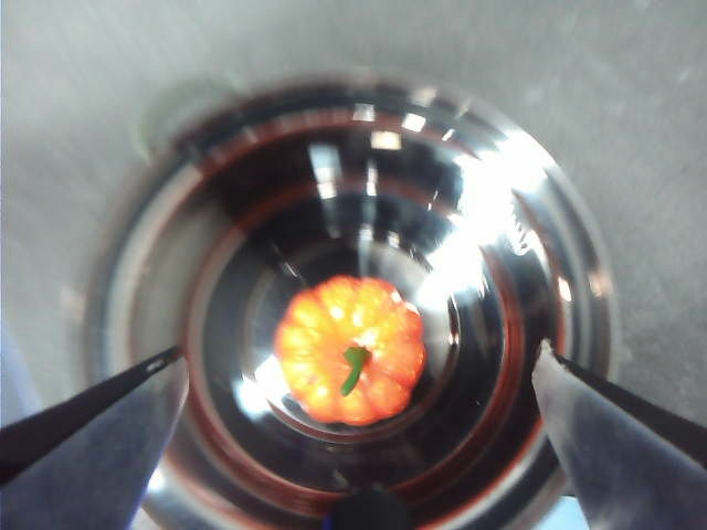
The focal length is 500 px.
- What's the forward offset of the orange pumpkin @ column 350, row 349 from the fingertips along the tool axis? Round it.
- 9 centimeters in the pointing direction.
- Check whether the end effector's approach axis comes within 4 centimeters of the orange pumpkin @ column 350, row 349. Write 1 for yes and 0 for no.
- 0
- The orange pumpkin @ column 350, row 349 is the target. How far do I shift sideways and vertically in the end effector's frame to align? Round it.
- Move the gripper 1 centimeter left and 5 centimeters down.
